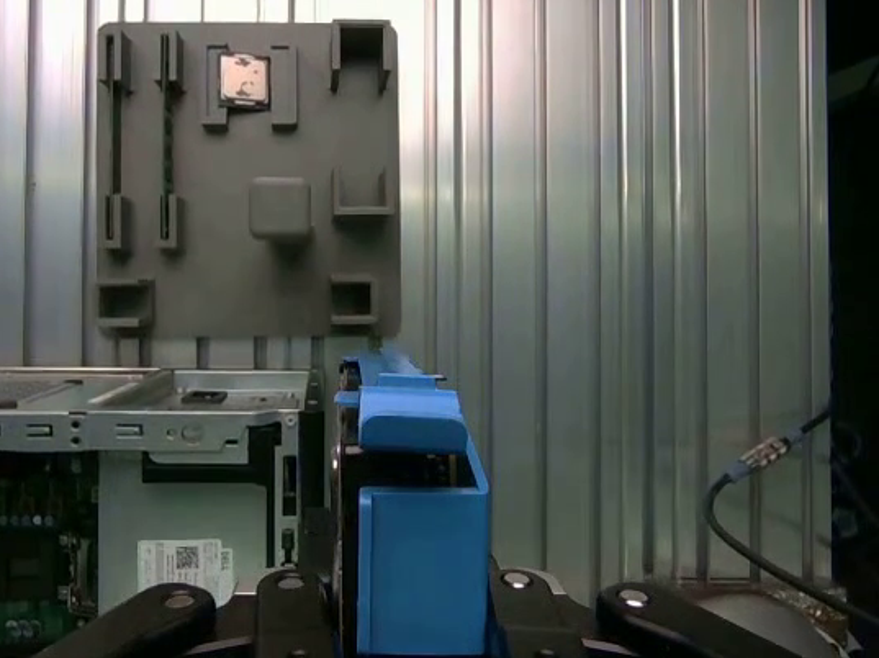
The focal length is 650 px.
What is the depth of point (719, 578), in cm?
46.9
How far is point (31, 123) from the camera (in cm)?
44.8
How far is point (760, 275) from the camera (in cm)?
47.7
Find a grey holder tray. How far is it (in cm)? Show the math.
Position in the image: (249, 139)
Endpoints: (247, 25), (247, 336)
Apparent size = 336 - 25 = 311 px
Actual size: about 21.6 cm
Distance = focal length * actual size / apparent size = 650 * 21.6 / 311 = 45.1 cm
